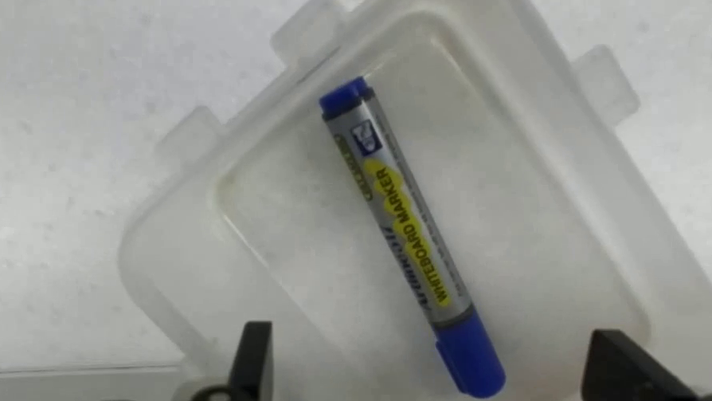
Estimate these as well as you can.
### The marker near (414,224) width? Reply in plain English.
Probably around 1.7 cm.

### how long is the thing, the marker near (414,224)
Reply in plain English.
Somewhere around 13.0 cm.

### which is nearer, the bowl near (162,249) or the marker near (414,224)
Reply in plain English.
The marker sits closer.

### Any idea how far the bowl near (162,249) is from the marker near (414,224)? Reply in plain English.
They're about 10.3 cm apart.

